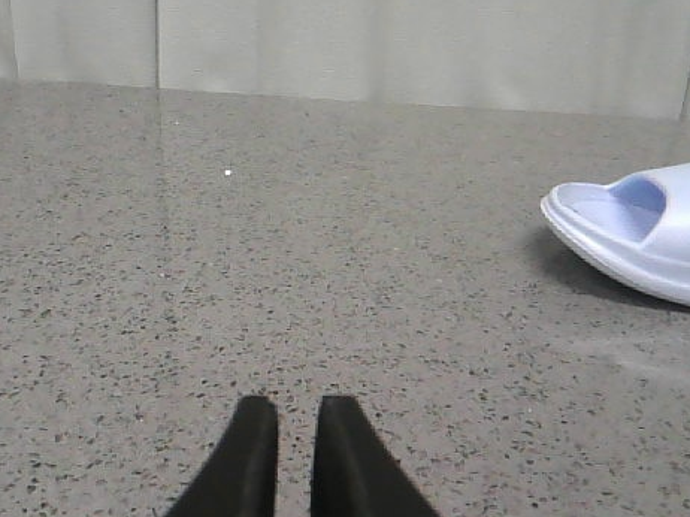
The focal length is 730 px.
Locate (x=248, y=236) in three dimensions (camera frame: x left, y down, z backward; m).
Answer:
(0.049, -0.011, -0.368)

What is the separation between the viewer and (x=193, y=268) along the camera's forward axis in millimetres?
333

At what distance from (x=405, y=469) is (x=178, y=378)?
0.281 ft

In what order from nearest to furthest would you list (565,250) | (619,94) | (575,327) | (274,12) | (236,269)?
(575,327), (236,269), (565,250), (274,12), (619,94)

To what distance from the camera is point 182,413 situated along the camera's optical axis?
243 millimetres

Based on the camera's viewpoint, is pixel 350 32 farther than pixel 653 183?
Yes

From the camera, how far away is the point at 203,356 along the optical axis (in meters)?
0.272

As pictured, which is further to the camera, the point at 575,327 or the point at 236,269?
the point at 236,269

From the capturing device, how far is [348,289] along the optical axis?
12.90 inches

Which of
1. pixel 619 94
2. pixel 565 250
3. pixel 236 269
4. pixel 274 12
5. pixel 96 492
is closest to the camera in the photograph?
pixel 96 492

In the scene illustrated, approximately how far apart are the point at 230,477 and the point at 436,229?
0.316 m

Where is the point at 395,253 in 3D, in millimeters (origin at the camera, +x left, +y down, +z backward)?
(-24, -3, -364)

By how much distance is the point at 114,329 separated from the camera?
0.930 feet

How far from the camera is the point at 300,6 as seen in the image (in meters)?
0.591

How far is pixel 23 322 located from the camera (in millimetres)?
284

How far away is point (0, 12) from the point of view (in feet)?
1.964

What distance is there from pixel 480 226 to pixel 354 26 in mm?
275

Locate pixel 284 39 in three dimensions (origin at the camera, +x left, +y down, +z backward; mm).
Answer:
(50, -181, -603)

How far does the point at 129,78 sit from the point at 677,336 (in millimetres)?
481

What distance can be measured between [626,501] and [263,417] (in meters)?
0.163

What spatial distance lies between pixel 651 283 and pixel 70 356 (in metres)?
0.240

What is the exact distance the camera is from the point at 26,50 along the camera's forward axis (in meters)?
0.612

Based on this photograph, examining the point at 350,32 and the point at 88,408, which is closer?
the point at 88,408
